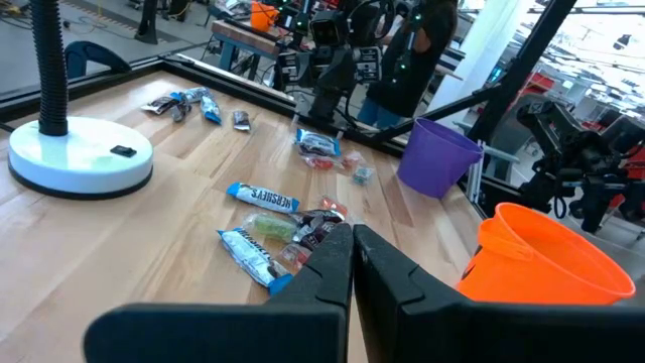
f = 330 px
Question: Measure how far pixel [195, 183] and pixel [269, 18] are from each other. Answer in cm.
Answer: about 187 centimeters

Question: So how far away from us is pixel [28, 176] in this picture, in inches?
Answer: about 12 inches

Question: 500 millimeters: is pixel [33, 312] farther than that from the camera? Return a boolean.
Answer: false

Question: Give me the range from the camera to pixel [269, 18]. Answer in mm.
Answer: about 1971 millimeters

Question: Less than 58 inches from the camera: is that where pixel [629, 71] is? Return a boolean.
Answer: false

